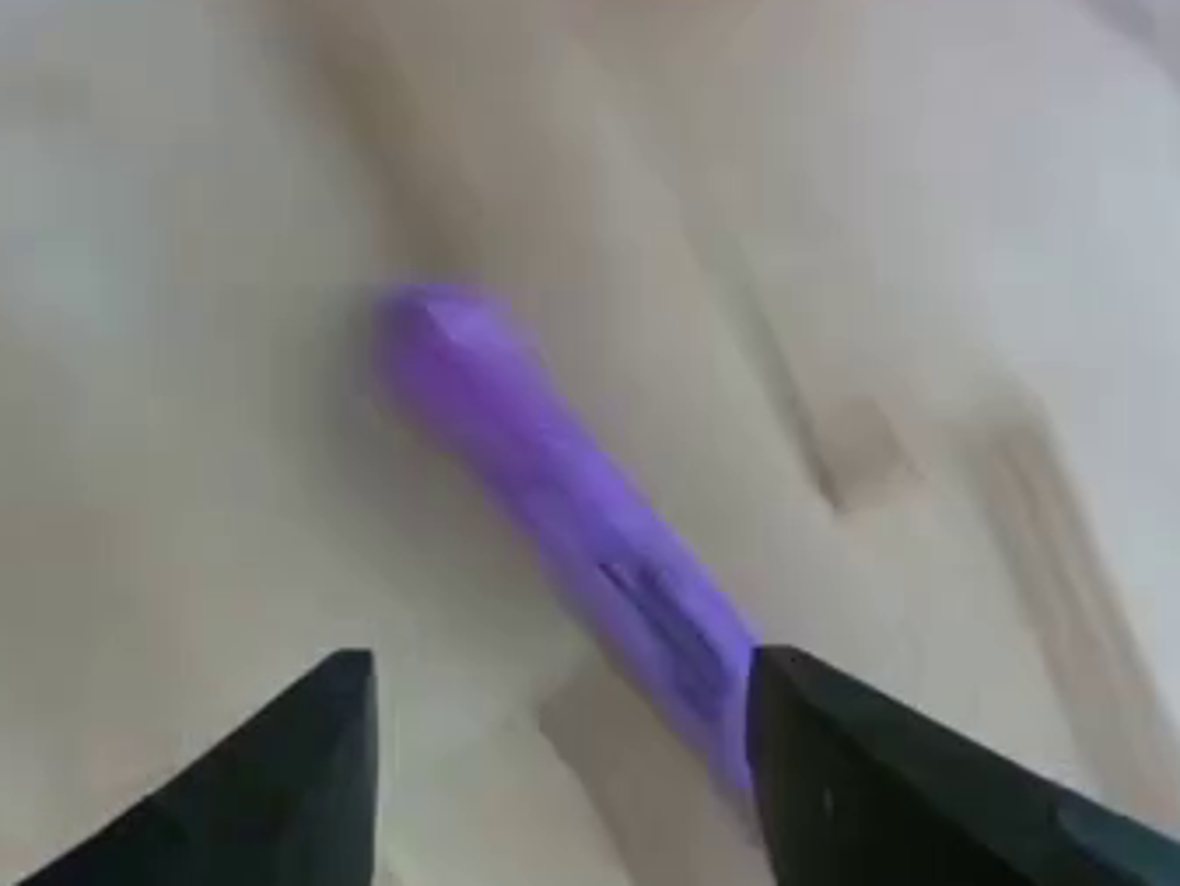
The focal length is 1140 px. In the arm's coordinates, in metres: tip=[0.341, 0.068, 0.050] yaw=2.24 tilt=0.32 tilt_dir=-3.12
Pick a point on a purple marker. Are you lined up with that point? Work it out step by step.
Purple marker: at (568, 541)
Going straight down, the gripper lands at: (460, 589)
Gap right in the image ≈ 0.017 m
Gap up in the image ≈ 0.007 m
Image right, in the arm's axes = (cos(yaw), sin(yaw)) = (cos(2.24), sin(2.24)) = (-0.620, 0.784)
Image up, in the arm's axes = (-sin(yaw), cos(yaw)) = (-0.784, -0.620)
Move = gap right * image right + gap up * image up = 0.017 * (-0.620, 0.784) + 0.007 * (-0.784, -0.620) = (-0.016, 0.009) m
Goal = tip + move = (0.341, 0.068) + (-0.016, 0.009) = (0.325, 0.077) m
Length of the move = sqrt((-0.016)^2 + 0.009^2) = 0.018 m
Lined up (within 0.02 m)? 0.018 < 0.02, so yes
